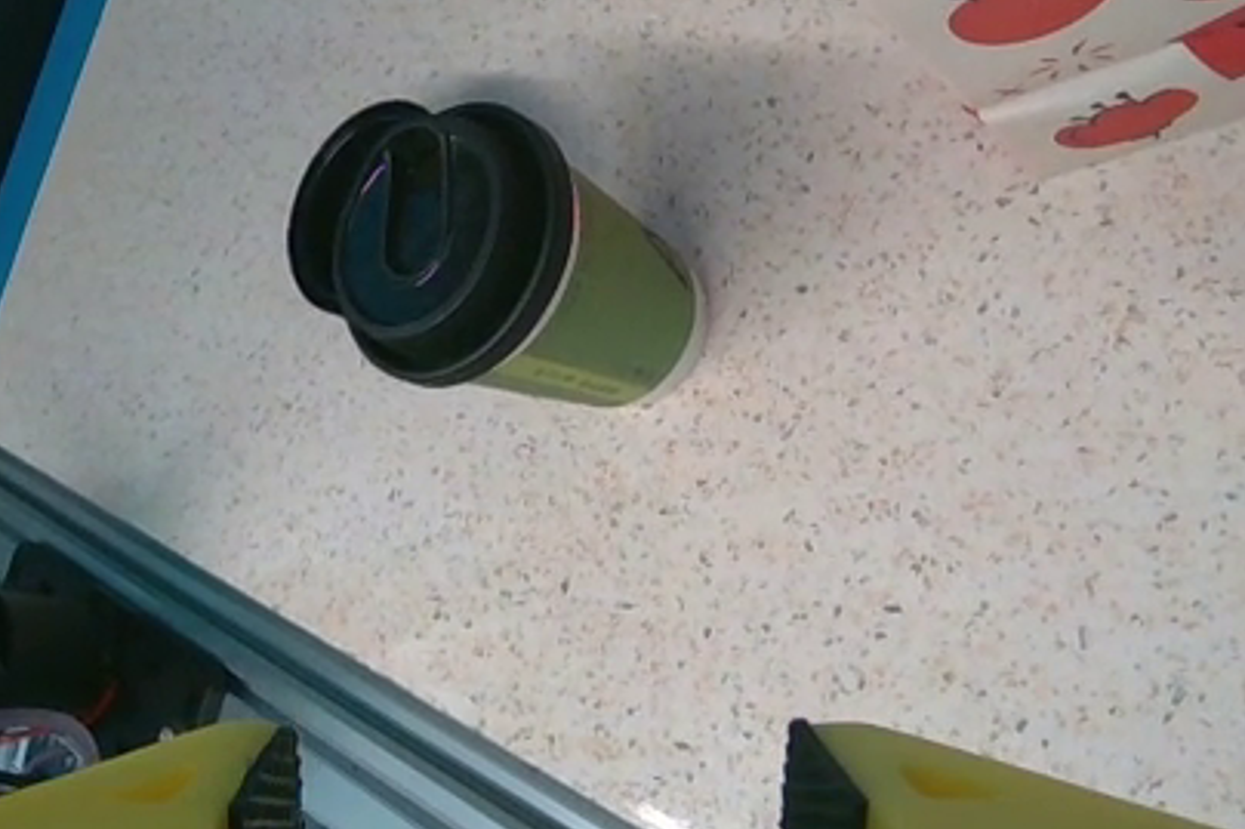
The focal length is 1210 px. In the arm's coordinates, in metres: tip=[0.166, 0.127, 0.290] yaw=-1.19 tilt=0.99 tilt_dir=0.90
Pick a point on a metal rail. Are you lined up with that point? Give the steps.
Metal rail: pixel (457, 815)
Going straight down, the gripper lands at: (1223, 766)
Offset right in the picture: about -0.258 m
Offset up in the picture: about -0.013 m
Picture right, in the arm's axes = (cos(yaw), sin(yaw)) = (cos(-1.19), sin(-1.19)) = (0.372, -0.928)
Picture up, in the arm's axes = (-sin(yaw), cos(yaw)) = (0.928, 0.372)
Move = offset right * picture right + offset up * picture up = -0.258 * (0.372, -0.928) + (-0.013) * (0.928, 0.372) = (-0.108, 0.235) m
Target = tip + move = (0.166, 0.127) + (-0.108, 0.235) = (0.058, 0.362) m
Distance to move = sqrt((-0.108)^2 + 0.235^2) = 0.259 m
Lined up (within 0.02 m)? 0.259 >= 0.02, so no
